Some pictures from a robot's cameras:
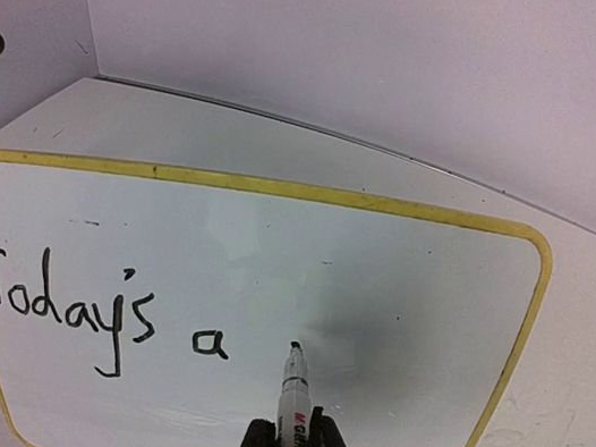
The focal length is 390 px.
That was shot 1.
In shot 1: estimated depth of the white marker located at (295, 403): 10.3 cm.
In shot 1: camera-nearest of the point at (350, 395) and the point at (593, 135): The point at (350, 395).
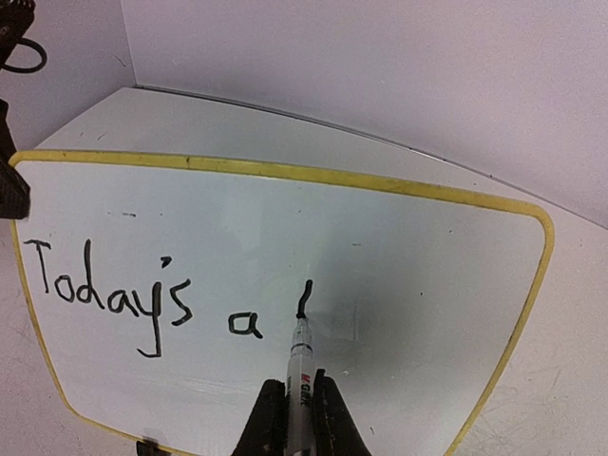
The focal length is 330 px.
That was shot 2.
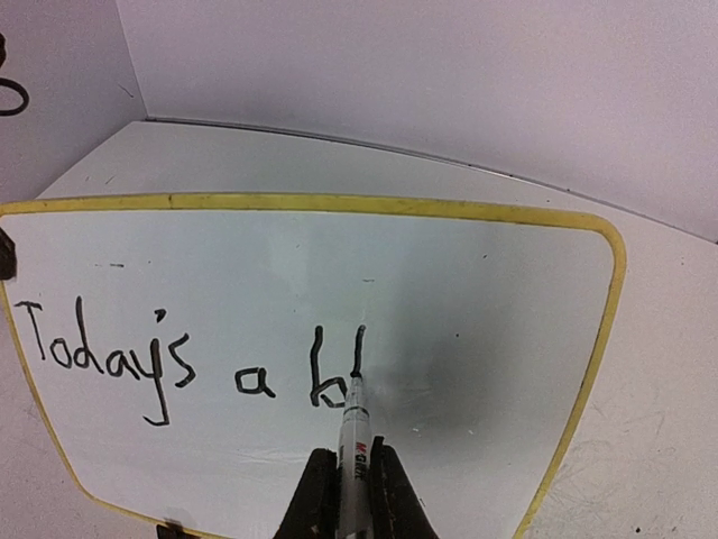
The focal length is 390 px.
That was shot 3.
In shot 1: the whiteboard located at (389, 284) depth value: 15.5 cm.
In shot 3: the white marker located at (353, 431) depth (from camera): 10.3 cm.
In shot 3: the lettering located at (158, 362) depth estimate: 15.1 cm.
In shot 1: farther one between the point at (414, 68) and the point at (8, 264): The point at (414, 68).
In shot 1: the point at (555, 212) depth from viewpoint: 52.2 cm.
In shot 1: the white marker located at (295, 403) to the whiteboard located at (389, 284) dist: 6.9 cm.
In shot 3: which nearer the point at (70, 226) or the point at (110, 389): The point at (70, 226).
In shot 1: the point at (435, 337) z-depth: 16.0 cm.
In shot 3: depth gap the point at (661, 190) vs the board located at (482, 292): 29.6 cm.
